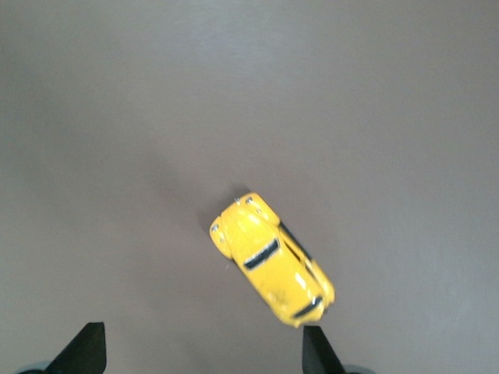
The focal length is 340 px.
Prompt: how far should the hand go to the side and up or down to be in front of the car located at (270, 259)
Response: 3.9 centimeters right and 2.0 centimeters up, roughly.

Prompt: Would the car located at (270, 259) remain out ahead of the end effector after it moves 4 centimeters forward?
Response: Yes

